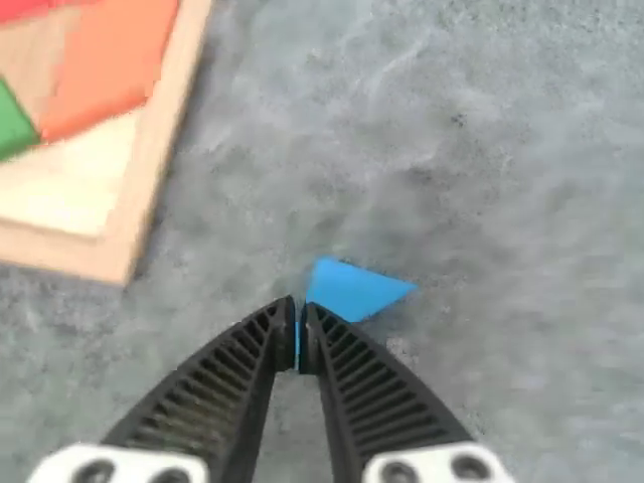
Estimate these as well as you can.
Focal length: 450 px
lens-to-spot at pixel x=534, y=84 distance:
0.197 metres
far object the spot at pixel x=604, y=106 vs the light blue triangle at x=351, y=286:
The spot at pixel x=604, y=106
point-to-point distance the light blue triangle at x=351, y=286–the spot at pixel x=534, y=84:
0.126 metres
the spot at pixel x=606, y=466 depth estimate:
0.171 metres
